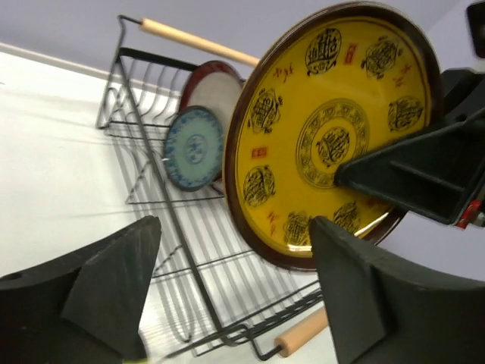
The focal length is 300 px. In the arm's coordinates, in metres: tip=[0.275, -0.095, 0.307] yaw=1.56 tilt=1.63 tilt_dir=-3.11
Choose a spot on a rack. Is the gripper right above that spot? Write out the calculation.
Rack: at (223, 297)
Spot straight below the gripper: (233, 218)
Error right in the picture ≈ 0.165 m (measured in the arm's xy plane; from this camera angle, the point appears left of the landing spot)
Error up in the picture ≈ 0.102 m (measured in the arm's xy plane; from this camera angle, the point appears below the landing spot)
Picture right, in the arm's axes = (cos(yaw), sin(yaw)) = (cos(1.56), sin(1.56)) = (0.011, 1.000)
Picture up, in the arm's axes = (-sin(yaw), cos(yaw)) = (-1.000, 0.011)
Move = error right × picture right + error up × picture up = 0.165 × (0.011, 1.000) + 0.102 × (-1.000, 0.011) = (-0.100, 0.166) m
Target = tip + move = (0.275, -0.095) + (-0.100, 0.166) = (0.175, 0.071) m
Length of the move = √((-0.100)² + 0.166²) = 0.194 m
Lined up (within 0.02 m)? 0.194 ≥ 0.02, so no
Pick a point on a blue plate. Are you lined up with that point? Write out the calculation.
Blue plate: at (194, 142)
Spot straight below the gripper: (233, 218)
Error right in the picture ≈ 0.046 m (measured in the arm's xy plane; from this camera angle, the point appears left of the landing spot)
Error up in the picture ≈ 0.324 m
Picture right, in the arm's axes = (cos(yaw), sin(yaw)) = (cos(1.56), sin(1.56)) = (0.011, 1.000)
Picture up, in the arm's axes = (-sin(yaw), cos(yaw)) = (-1.000, 0.011)
Move = error right × picture right + error up × picture up = 0.046 × (0.011, 1.000) + 0.324 × (-1.000, 0.011) = (-0.323, 0.050) m
Target = tip + move = (0.275, -0.095) + (-0.323, 0.050) = (-0.048, -0.045) m
Length of the move = √((-0.323)² + 0.050²) = 0.327 m
Lined up (within 0.02 m)? 0.327 ≥ 0.02, so no
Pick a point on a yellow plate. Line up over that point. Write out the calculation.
Yellow plate: at (347, 83)
Spot straight below the gripper: (233, 218)
Error right in the picture ≈ 0.032 m
Error up in the picture ≈ 0.064 m
Picture right, in the arm's axes = (cos(yaw), sin(yaw)) = (cos(1.56), sin(1.56)) = (0.011, 1.000)
Picture up, in the arm's axes = (-sin(yaw), cos(yaw)) = (-1.000, 0.011)
Move = error right × picture right + error up × picture up = 0.032 × (0.011, 1.000) + 0.064 × (-1.000, 0.011) = (-0.064, 0.033) m
Target = tip + move = (0.275, -0.095) + (-0.064, 0.033) = (0.211, -0.062) m
Length of the move = √((-0.064)² + 0.033²) = 0.072 m
Lined up already (within 0.02 m)? 0.072 ≥ 0.02, so no
